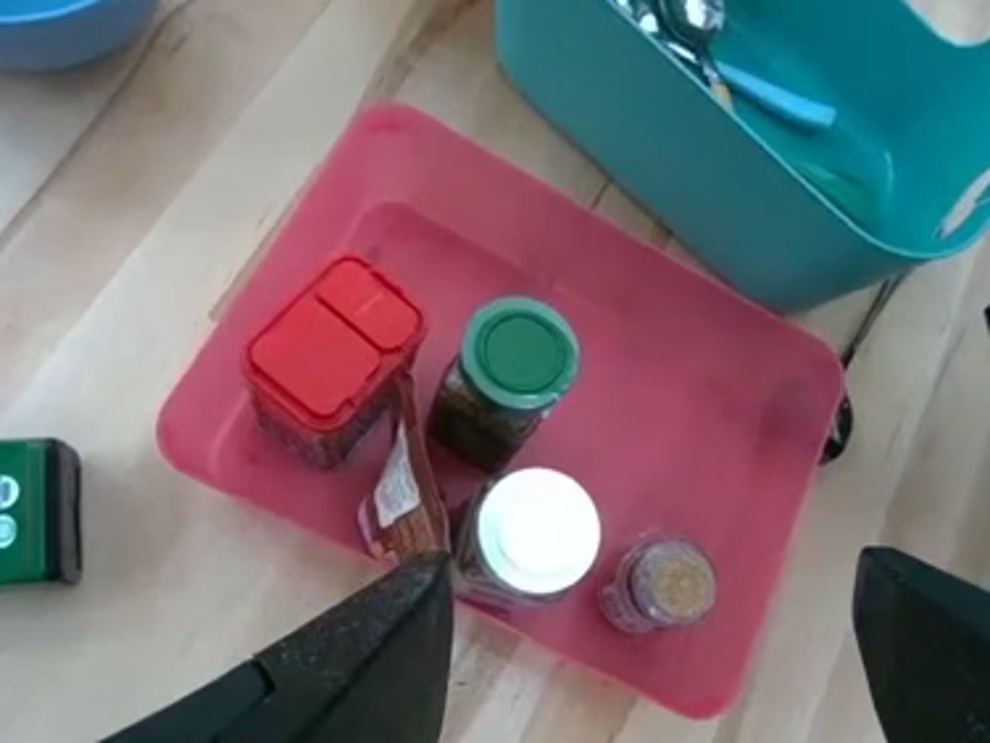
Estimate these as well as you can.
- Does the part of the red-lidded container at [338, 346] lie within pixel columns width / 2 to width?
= no
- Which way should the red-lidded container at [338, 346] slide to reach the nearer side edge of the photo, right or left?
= left
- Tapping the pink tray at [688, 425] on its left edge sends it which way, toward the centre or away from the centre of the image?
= away from the centre
